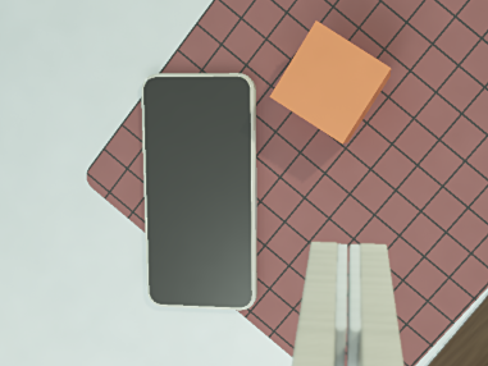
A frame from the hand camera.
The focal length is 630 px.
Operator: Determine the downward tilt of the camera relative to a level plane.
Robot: 76 degrees
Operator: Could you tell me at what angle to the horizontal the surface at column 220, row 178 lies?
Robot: 0 degrees
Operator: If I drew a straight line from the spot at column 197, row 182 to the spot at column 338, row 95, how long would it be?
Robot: 112 millimetres
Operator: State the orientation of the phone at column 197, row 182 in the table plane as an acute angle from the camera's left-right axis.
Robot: 90 degrees
